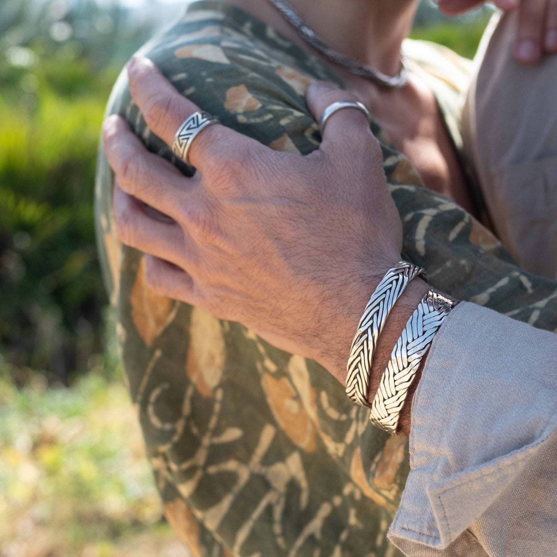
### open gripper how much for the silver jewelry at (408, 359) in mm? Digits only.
11

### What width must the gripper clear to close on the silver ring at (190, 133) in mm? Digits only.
8

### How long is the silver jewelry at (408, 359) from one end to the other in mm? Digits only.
57

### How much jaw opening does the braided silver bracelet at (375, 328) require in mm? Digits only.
9

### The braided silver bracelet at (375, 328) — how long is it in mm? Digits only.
58

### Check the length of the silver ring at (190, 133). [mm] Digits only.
24

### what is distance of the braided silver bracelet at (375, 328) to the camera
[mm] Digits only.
356

